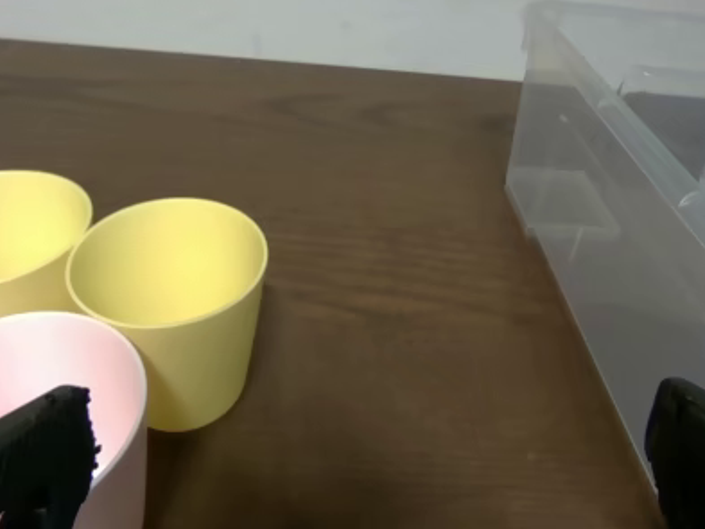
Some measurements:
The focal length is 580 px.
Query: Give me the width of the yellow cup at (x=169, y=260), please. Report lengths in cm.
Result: 6.3 centimetres.
